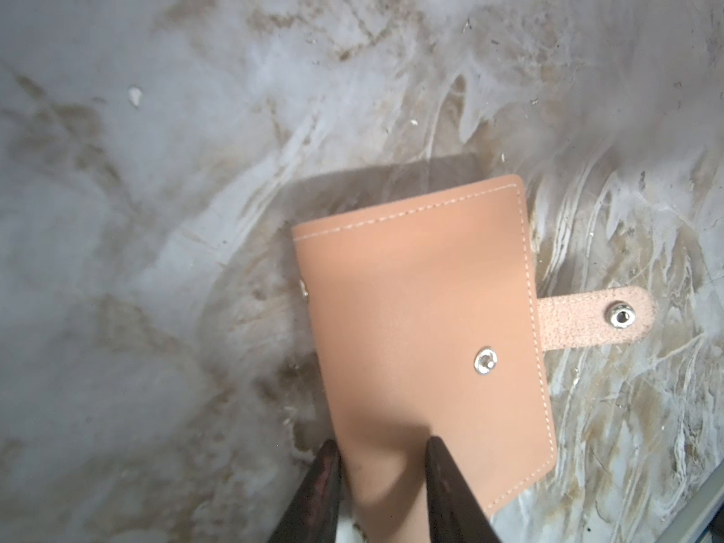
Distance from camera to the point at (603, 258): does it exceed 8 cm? yes
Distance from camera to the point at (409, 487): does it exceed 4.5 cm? yes
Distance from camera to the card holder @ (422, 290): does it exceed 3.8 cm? yes
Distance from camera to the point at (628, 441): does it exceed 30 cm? no
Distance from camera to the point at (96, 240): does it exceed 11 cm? no
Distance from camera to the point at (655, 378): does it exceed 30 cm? no
